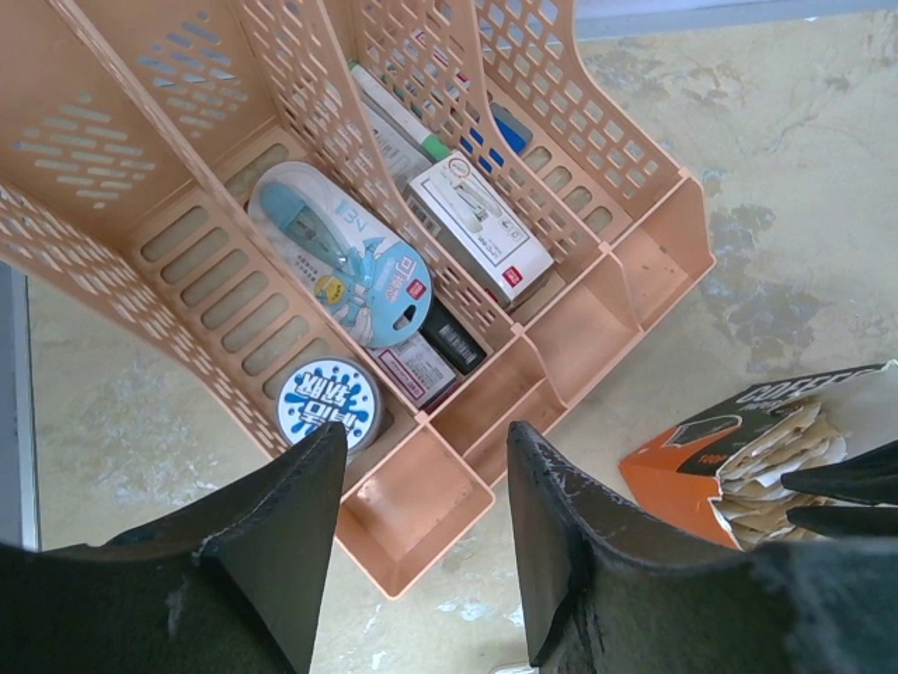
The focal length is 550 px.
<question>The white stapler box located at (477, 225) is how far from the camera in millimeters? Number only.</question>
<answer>387</answer>
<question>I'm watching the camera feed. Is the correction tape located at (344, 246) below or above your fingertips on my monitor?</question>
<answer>above</answer>
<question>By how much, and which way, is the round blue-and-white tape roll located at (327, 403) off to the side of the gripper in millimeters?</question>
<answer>left by 70</answer>
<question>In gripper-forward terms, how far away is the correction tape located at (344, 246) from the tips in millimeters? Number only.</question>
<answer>238</answer>
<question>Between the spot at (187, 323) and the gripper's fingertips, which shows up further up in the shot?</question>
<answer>the spot at (187, 323)</answer>
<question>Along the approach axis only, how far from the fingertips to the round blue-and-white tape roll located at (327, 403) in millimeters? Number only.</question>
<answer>117</answer>
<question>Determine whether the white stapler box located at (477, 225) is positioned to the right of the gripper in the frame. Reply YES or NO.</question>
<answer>YES</answer>
